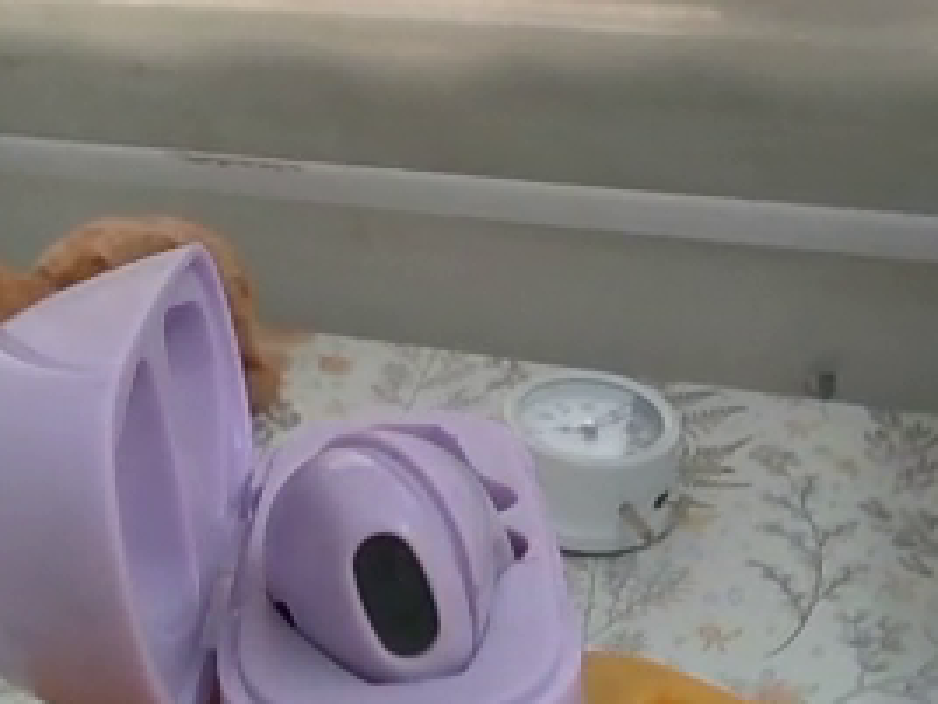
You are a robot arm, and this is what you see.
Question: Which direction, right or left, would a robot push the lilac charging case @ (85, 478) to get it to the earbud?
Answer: right

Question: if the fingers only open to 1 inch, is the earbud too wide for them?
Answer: no

